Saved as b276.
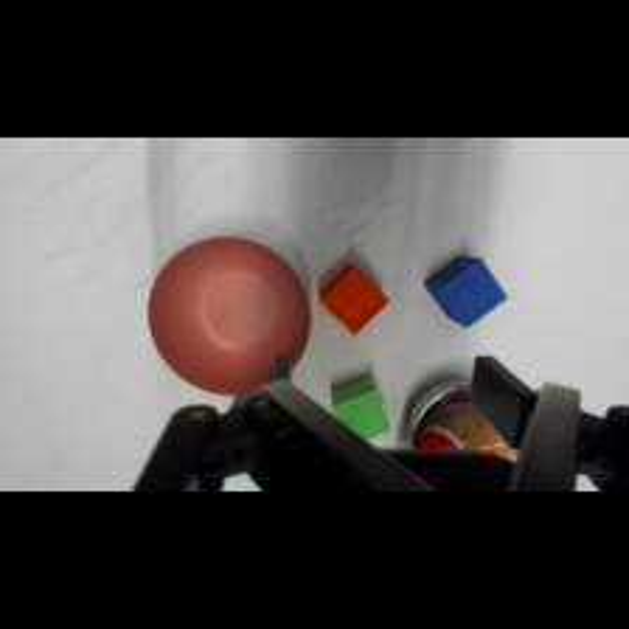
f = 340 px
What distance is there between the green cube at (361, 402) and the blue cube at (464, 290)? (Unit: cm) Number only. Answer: 17.2
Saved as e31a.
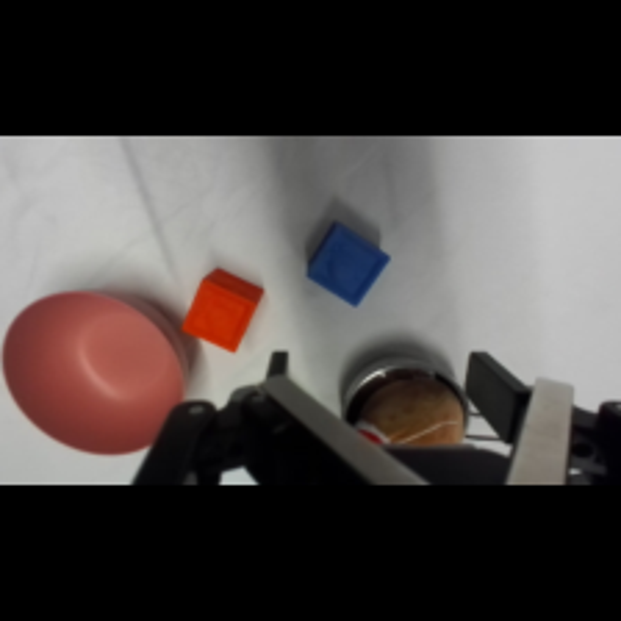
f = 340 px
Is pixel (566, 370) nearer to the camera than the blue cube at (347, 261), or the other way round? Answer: blue cube at (347, 261)
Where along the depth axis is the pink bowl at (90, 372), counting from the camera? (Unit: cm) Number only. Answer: 37.5
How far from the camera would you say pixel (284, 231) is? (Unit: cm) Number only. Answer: 33.8
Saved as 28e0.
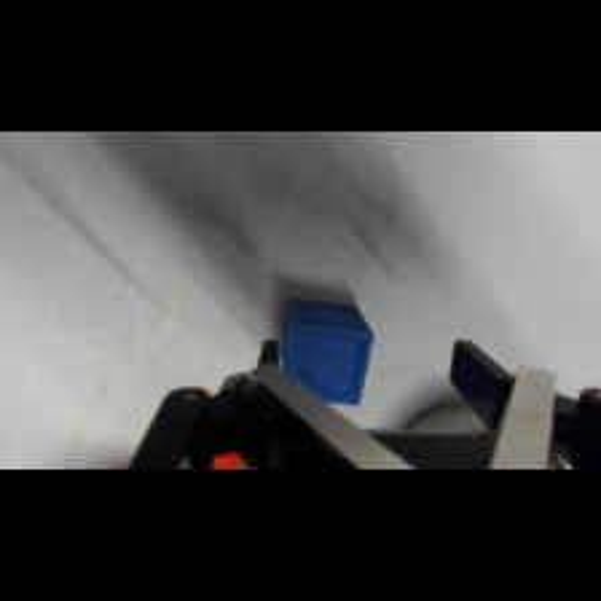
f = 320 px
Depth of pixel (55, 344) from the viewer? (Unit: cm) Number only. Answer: 25.4
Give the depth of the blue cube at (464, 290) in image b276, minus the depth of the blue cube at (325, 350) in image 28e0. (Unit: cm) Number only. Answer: 16.6
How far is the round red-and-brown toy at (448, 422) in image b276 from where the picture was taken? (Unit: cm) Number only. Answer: 39.1
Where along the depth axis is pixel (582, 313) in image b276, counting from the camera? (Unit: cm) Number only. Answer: 43.3
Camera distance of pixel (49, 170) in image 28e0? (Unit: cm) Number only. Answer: 21.7
